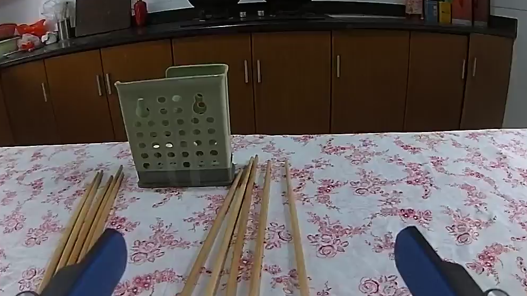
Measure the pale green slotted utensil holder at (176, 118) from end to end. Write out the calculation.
Actual size ≈ 15.5 cm
Edges: (171, 67), (179, 186)
Size in pixels = √((179 - 171)² + (186 - 67)²) = 119 px
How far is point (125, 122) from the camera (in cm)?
37.2
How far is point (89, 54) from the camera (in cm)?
143.8
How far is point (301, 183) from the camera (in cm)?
41.2
